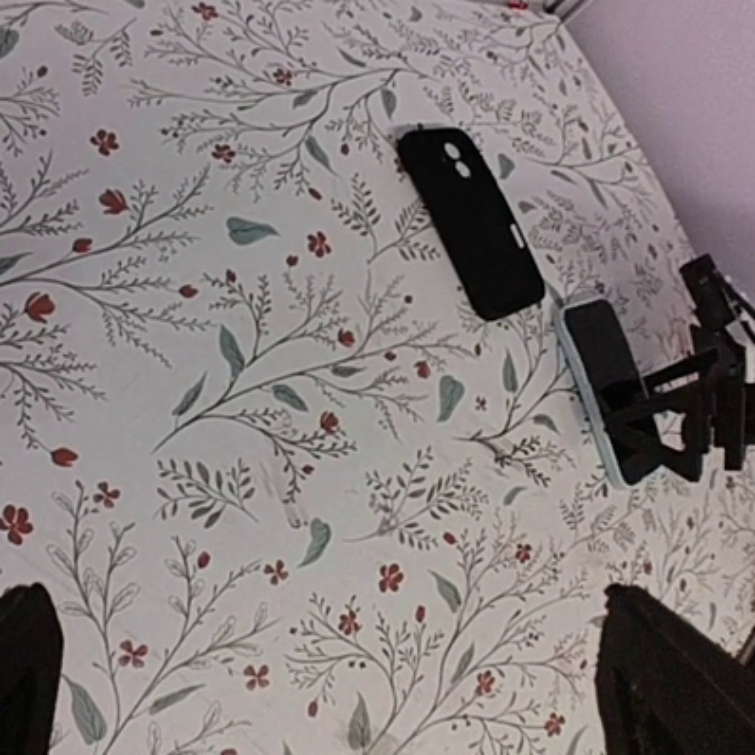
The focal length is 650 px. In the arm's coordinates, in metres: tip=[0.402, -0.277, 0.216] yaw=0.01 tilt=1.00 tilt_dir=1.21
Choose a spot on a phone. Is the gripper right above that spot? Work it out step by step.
Phone: at (478, 232)
Spot straight below the gripper: (100, 598)
Offset right in the picture ≈ 0.238 m
Offset up in the picture ≈ 0.257 m
Picture right, in the arm's axes = (cos(yaw), sin(yaw)) = (cos(0.01), sin(0.01)) = (1.000, 0.010)
Picture up, in the arm's axes = (-sin(yaw), cos(yaw)) = (-0.010, 1.000)
Move = offset right × picture right + offset up × picture up = 0.238 × (1.000, 0.010) + 0.257 × (-0.010, 1.000) = (0.235, 0.259) m
New position = tip + move = (0.402, -0.277) + (0.235, 0.259) = (0.637, -0.018) m
Length of the move = √(0.235² + 0.259²) = 0.350 m
Lined up (within 0.02 m)? 0.350 ≥ 0.02, so no
